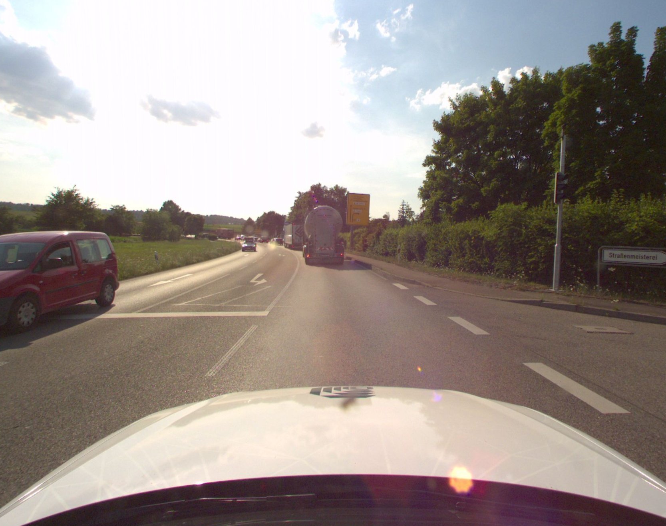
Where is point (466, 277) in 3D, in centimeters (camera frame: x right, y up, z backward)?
(473, -49, -1378)

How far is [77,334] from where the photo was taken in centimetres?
669

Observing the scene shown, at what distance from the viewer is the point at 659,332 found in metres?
7.02

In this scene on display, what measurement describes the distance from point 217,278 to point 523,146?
608 inches

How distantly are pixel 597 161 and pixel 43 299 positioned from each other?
17379 mm

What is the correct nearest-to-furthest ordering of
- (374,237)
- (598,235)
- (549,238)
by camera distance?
(598,235)
(549,238)
(374,237)

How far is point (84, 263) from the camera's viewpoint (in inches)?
327

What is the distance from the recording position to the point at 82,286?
8.60 m

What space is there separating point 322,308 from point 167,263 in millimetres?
16511

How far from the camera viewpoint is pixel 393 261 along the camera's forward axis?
2355 cm

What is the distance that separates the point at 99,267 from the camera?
9234 mm

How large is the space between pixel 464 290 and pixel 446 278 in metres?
2.46

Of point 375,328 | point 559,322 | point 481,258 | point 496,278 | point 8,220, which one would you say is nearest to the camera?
point 375,328

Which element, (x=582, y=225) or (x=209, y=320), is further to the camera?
(x=582, y=225)

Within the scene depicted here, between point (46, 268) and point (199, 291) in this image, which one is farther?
point (199, 291)

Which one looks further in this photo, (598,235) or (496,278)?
(496,278)

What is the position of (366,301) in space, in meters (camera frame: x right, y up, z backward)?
(0.87, -0.97, -9.95)

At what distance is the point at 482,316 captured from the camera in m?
8.02

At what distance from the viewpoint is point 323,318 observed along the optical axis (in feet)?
25.8

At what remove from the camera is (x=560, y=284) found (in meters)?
11.7

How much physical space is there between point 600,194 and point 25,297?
16646 millimetres

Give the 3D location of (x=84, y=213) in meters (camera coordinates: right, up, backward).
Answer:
(-41.82, 8.25, -65.23)

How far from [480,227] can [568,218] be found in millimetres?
4895
